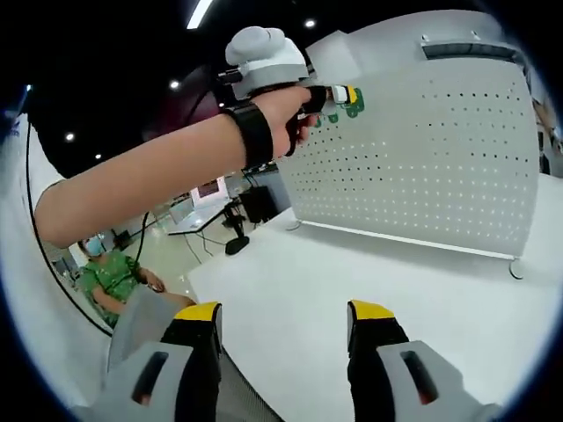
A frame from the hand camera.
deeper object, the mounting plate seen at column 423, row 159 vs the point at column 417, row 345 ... mounting plate seen at column 423, row 159
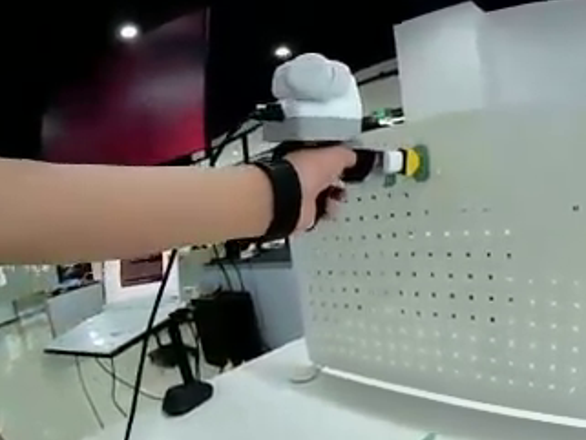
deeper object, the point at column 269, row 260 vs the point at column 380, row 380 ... point at column 269, row 260
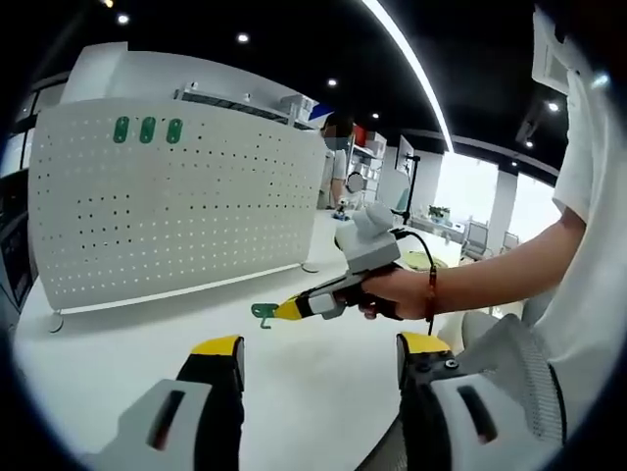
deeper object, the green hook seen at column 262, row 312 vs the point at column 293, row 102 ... point at column 293, row 102
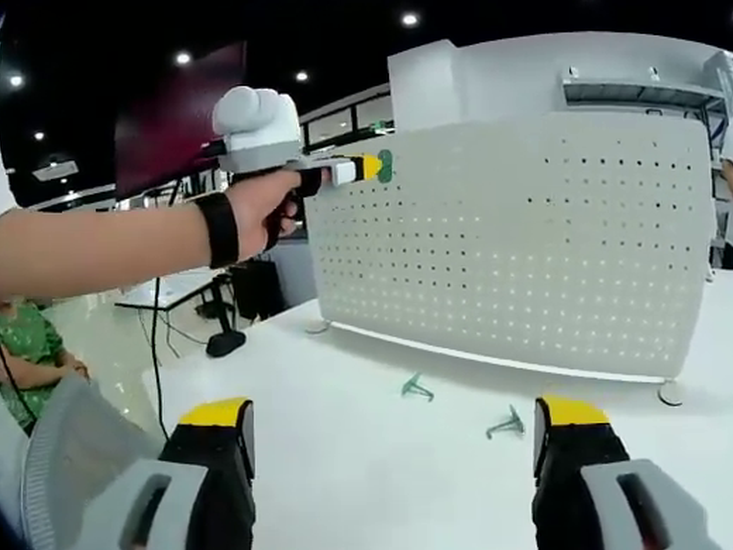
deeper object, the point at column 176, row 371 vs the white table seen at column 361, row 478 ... point at column 176, row 371
